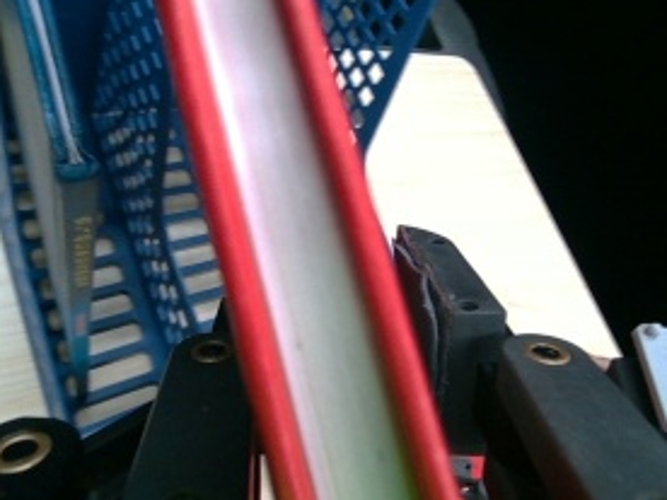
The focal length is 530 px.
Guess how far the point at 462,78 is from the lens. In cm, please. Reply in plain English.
The distance from the camera to the point at 462,78 is 71.1 centimetres.
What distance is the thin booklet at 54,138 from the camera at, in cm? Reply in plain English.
The camera's distance to the thin booklet at 54,138 comes out to 10.3 centimetres.
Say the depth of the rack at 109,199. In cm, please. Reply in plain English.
From where the picture was taken, the rack at 109,199 is about 40.8 centimetres away.
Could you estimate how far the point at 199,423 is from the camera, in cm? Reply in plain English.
In camera coordinates, the point at 199,423 has a depth of 6.2 centimetres.
